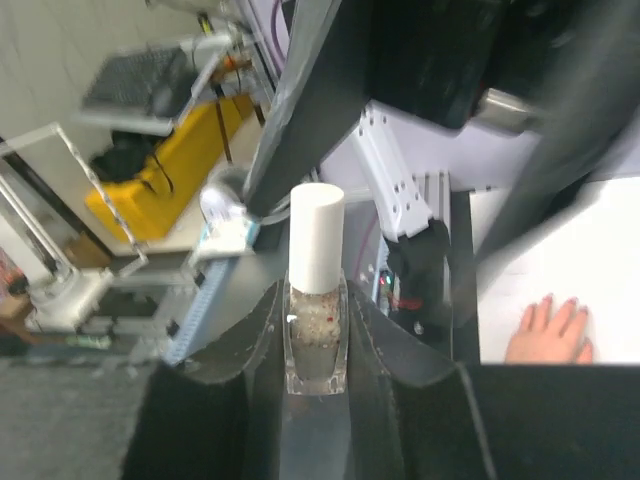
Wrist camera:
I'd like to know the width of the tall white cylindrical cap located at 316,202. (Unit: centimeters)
1.5 cm.
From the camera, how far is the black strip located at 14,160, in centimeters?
207.4 cm.
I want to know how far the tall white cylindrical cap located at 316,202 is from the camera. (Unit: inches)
4.2 in.
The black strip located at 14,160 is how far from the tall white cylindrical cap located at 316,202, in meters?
2.604 m.
